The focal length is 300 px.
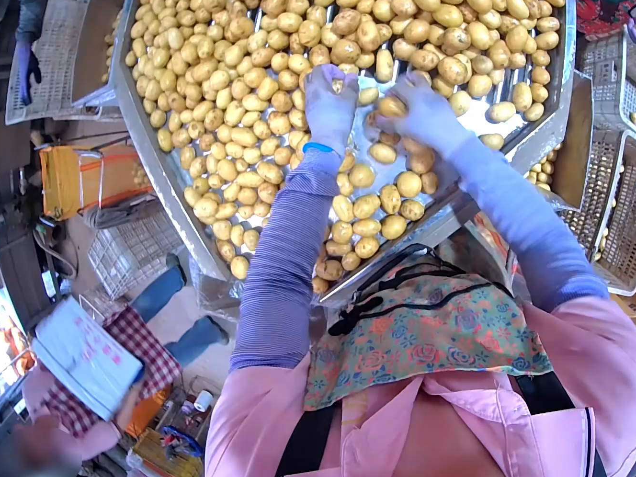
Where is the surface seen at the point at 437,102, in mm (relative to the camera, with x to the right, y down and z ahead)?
(168, -197, 364)

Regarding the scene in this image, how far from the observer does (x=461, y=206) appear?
0.46 m

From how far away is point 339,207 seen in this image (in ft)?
1.80

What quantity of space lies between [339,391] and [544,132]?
1.659ft

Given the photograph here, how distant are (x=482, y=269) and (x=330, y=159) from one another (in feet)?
1.02

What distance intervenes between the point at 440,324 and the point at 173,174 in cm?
61.9

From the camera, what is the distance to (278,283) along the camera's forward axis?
1.126 feet

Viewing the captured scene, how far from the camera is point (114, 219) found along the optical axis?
0.99 metres

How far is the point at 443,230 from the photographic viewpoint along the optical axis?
48.5cm

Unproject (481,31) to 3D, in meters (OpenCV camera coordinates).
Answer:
(0.258, -0.340, 0.333)

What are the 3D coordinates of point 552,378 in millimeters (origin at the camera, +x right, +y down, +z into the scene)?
(176, 109, 152)

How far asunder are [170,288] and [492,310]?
190.6 centimetres

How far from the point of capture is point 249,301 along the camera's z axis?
33.5 centimetres

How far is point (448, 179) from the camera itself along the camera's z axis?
0.50 meters

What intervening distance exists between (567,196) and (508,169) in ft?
1.89

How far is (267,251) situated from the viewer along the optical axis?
14.08 inches

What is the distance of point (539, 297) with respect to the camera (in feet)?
0.85

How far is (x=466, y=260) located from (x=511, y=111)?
28.0cm
